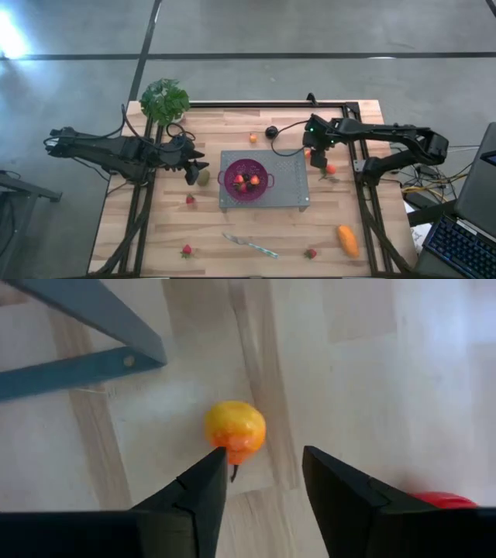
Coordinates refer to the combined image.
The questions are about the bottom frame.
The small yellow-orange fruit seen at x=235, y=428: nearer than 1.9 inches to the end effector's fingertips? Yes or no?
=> yes
